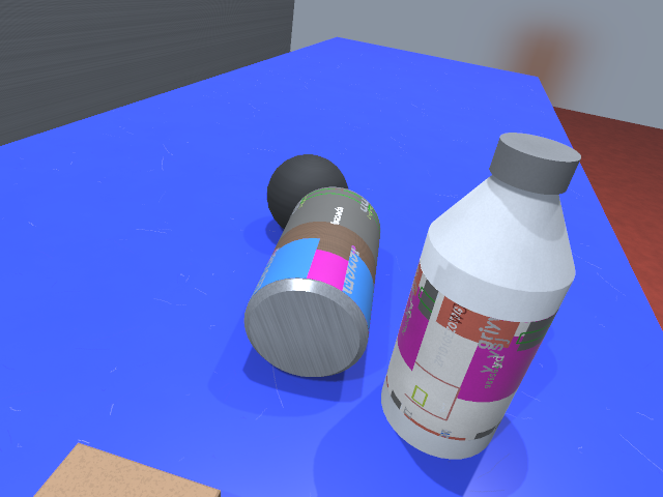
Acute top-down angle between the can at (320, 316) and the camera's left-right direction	82 degrees
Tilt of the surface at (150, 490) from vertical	90 degrees
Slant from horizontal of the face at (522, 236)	59 degrees
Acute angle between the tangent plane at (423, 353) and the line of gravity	0 degrees
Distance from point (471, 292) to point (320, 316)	80mm
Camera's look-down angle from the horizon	32 degrees
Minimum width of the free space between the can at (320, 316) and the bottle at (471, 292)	14mm
